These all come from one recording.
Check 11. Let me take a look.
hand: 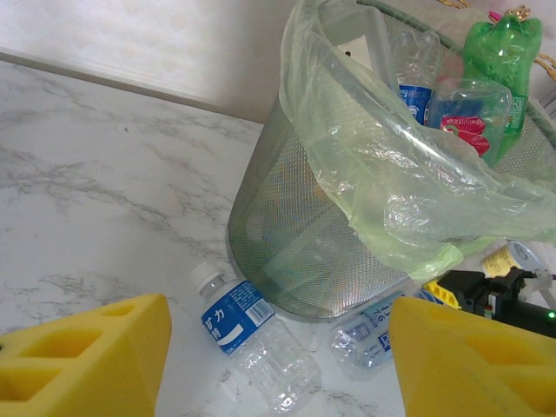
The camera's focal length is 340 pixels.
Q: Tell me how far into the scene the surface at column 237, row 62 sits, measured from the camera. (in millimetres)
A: 553 millimetres
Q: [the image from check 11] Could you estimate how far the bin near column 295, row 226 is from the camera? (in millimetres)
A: 317 millimetres
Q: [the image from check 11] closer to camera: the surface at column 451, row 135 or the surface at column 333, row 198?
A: the surface at column 451, row 135
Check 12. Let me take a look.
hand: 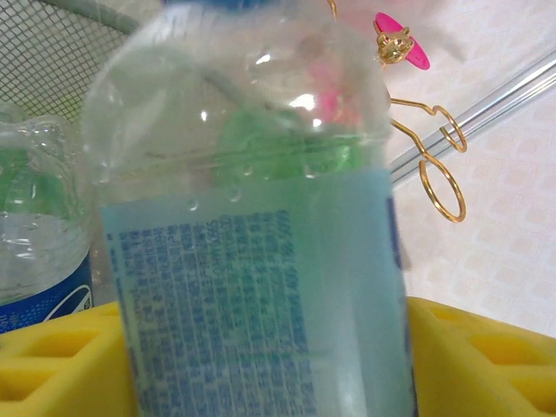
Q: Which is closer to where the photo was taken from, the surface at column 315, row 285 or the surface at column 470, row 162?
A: the surface at column 315, row 285
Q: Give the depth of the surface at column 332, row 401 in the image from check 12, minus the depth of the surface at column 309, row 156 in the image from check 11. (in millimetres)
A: -187 millimetres
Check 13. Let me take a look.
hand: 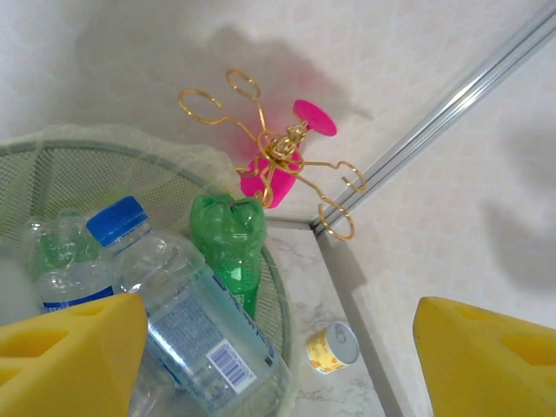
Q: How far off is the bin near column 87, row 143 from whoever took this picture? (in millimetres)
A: 271 millimetres
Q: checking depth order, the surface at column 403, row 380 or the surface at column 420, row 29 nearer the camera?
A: the surface at column 420, row 29
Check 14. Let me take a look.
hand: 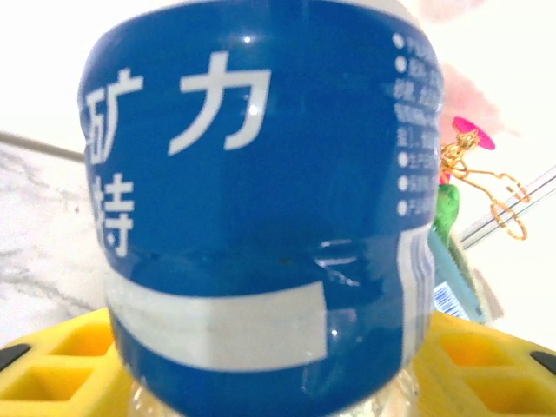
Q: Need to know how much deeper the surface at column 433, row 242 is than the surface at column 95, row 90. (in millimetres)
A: 179 millimetres
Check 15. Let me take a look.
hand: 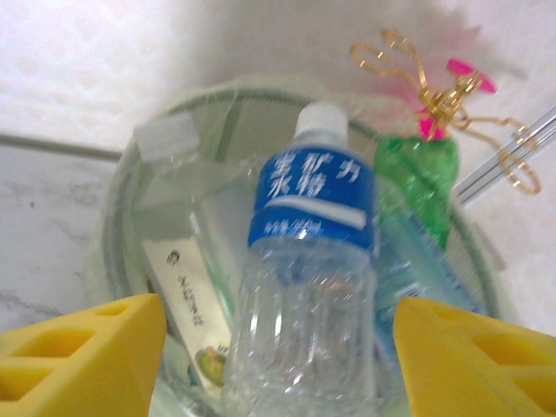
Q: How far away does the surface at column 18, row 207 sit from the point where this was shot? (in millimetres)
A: 423 millimetres
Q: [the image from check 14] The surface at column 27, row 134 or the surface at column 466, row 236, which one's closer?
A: the surface at column 27, row 134
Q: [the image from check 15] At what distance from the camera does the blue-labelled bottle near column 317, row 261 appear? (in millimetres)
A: 144 millimetres
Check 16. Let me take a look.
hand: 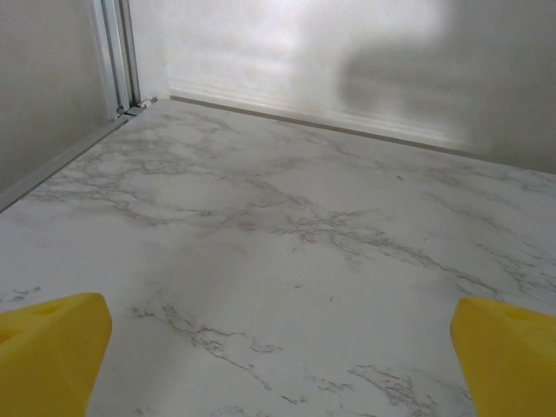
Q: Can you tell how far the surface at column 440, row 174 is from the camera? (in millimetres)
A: 401 millimetres
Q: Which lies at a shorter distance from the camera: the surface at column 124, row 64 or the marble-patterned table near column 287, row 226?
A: the marble-patterned table near column 287, row 226
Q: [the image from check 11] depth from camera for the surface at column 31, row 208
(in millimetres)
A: 366 millimetres
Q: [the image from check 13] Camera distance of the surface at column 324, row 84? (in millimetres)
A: 511 millimetres
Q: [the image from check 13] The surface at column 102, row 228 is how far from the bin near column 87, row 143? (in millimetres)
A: 108 millimetres
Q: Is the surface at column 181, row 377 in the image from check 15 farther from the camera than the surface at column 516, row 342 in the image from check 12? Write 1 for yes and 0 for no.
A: 1
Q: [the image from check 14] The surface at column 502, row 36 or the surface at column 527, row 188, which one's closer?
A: the surface at column 502, row 36
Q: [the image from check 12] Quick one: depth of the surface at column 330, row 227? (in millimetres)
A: 61 millimetres
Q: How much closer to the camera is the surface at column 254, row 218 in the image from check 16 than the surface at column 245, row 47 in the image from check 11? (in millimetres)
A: 236 millimetres
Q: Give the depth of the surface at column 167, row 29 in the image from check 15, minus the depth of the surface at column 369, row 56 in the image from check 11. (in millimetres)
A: 154 millimetres
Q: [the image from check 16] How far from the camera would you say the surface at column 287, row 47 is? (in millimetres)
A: 434 millimetres
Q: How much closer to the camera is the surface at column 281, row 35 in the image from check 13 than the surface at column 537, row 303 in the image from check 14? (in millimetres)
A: 240 millimetres
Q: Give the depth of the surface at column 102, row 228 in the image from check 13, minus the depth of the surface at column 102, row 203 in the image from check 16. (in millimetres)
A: -94 millimetres
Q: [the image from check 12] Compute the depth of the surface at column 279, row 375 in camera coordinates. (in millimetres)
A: 62 millimetres
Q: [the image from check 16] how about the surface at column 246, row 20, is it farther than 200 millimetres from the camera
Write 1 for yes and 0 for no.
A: 1
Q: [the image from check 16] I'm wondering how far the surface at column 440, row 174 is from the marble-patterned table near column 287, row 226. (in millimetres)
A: 220 millimetres
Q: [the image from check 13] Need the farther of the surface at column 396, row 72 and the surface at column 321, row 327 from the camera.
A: the surface at column 321, row 327
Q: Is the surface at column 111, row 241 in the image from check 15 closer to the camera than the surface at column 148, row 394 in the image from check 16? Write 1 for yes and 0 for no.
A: 1
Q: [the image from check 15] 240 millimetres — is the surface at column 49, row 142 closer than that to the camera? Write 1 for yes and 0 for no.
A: 0
